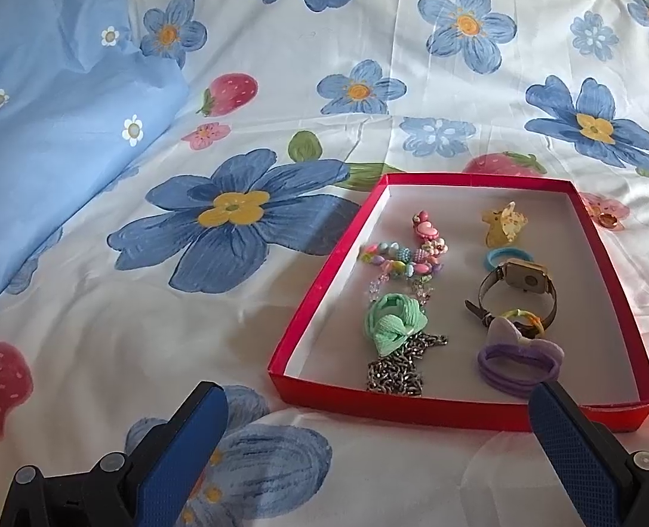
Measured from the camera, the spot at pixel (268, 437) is 6 in away.
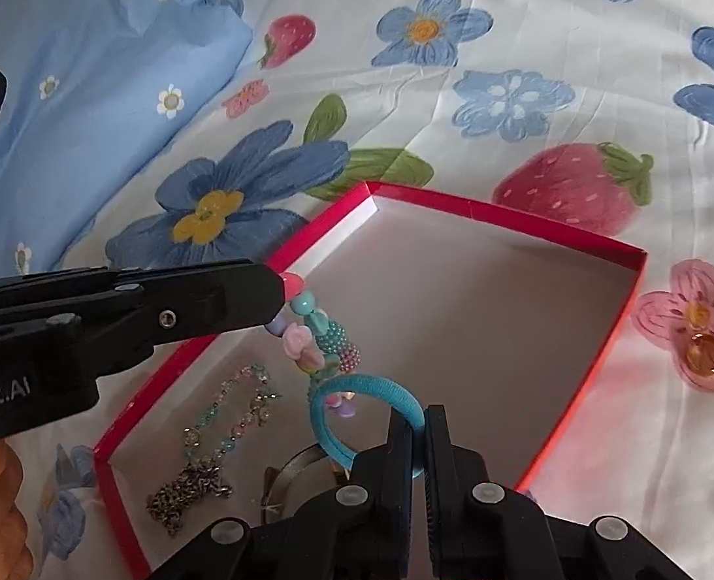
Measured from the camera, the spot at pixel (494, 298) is 8 in away.
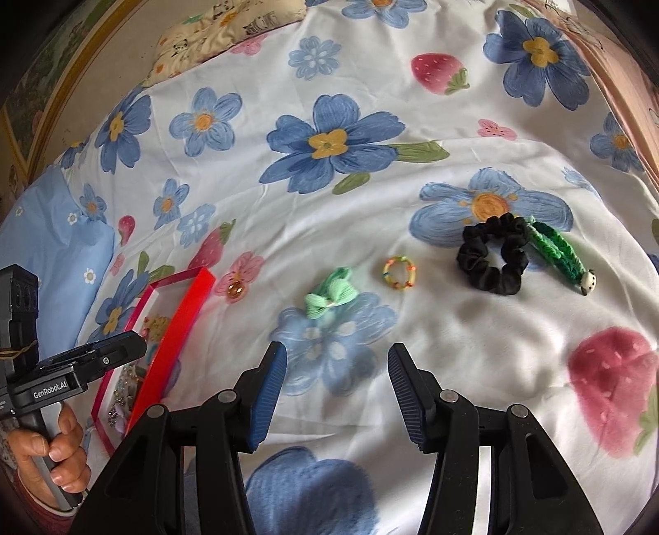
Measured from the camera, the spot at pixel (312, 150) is 17 in away.
